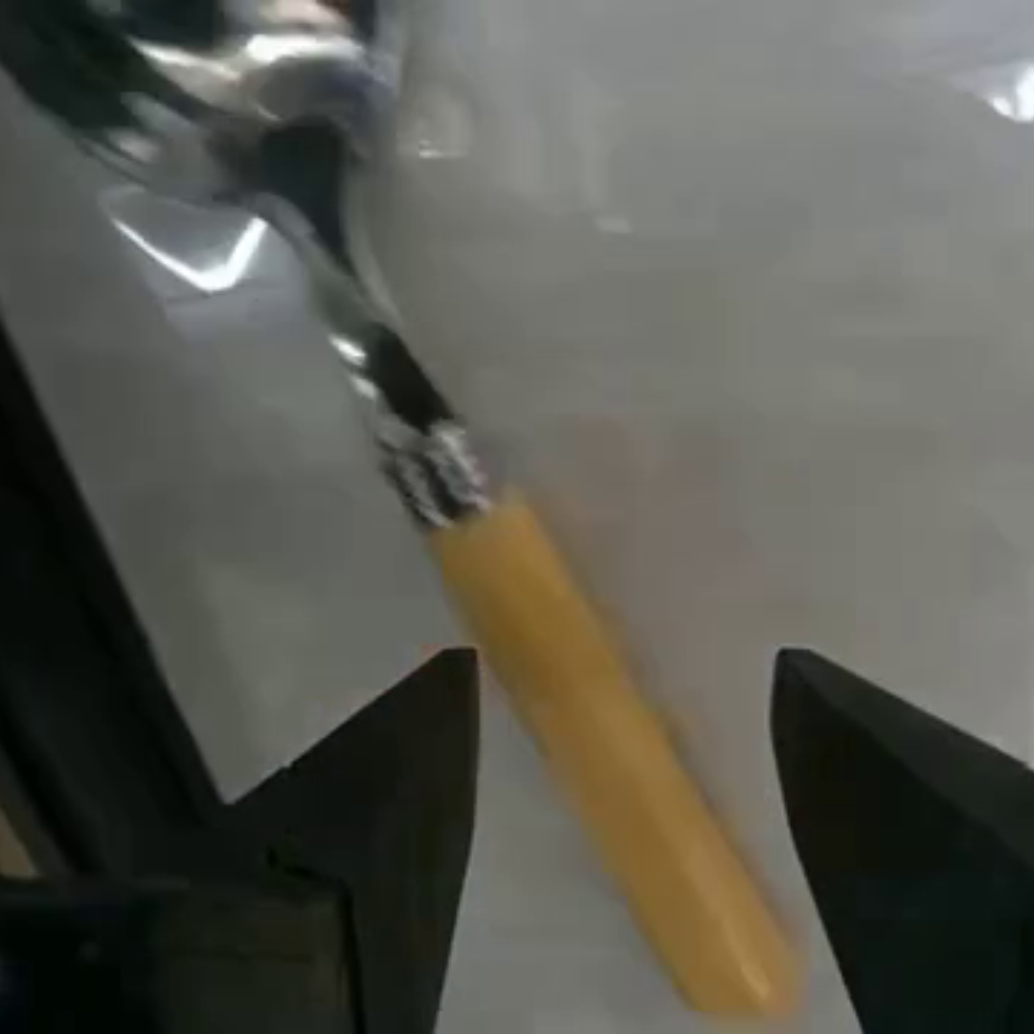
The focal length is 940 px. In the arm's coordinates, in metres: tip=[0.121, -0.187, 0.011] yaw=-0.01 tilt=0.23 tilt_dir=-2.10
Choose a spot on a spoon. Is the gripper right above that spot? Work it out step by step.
Spoon: pixel (478, 547)
Spot straight below the gripper: (628, 688)
Gap right in the picture ~ -0.017 m
Gap up in the picture ~ 0.018 m
Picture right, in the arm's axes = (cos(yaw), sin(yaw)) = (cos(-0.01), sin(-0.01)) = (1.000, -0.010)
Picture up, in the arm's axes = (-sin(yaw), cos(yaw)) = (0.010, 1.000)
Move = gap right * picture right + gap up * picture up = -0.017 * (1.000, -0.010) + 0.018 * (0.010, 1.000) = (-0.017, 0.018) m
Goal = tip + move = (0.121, -0.187) + (-0.017, 0.018) = (0.104, -0.169) m
Length of the move = sqrt((-0.017)**2 + 0.018**2) = 0.025 m
Lined up (within 0.02 m)? 0.025 >= 0.02, so no
